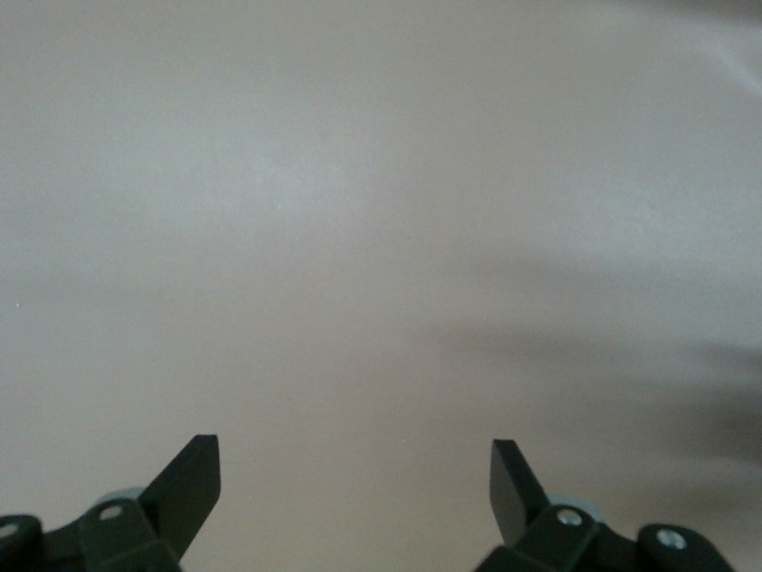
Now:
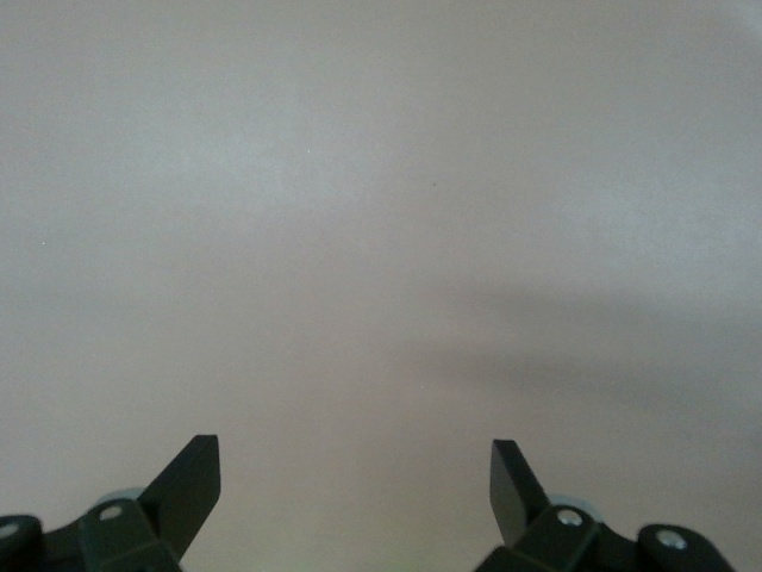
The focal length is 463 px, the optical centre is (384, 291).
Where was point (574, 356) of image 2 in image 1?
[558, 408]
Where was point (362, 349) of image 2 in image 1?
[341, 405]
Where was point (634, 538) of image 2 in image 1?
on the gripper
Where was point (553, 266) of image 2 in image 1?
[533, 317]
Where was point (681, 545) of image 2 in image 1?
on the gripper
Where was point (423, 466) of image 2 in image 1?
[407, 520]
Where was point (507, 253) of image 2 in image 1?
[486, 305]
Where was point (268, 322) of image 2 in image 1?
[245, 379]
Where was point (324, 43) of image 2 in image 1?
[290, 98]
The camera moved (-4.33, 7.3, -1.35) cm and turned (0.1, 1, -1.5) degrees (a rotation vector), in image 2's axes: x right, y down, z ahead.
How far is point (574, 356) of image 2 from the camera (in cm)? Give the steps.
In image 1: (558, 408)
Lens distortion: small
Without the rotation = (558, 408) rotated by (-0.1, -1, 1.5) degrees = (546, 413)
Disparity in y = 413 - 356 = 57 px
Pixels from centre = 413 - 291 = 122 px
Depth = (focal length * move down - pixels from centre * move ahead) / disparity = (463 * 7.3 - 122 * (-1.35)) / 57 = (3379.9 - (-164.7)) / 57 = 3544.6 / 57 = 62.2 cm
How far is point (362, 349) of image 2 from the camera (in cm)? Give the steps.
In image 1: (341, 405)
Lens distortion: small
Without the rotation = (341, 405) rotated by (-0.1, -1, 1.5) degrees = (330, 405)
Disparity in y = 405 - 349 = 56 px
Pixels from centre = 405 - 291 = 114 px
Depth = (focal length * move down - pixels from centre * move ahead) / disparity = (463 * 7.3 - 114 * (-1.35)) / 56 = (3379.9 - (-153.9)) / 56 = 3533.8 / 56 = 63.1 cm
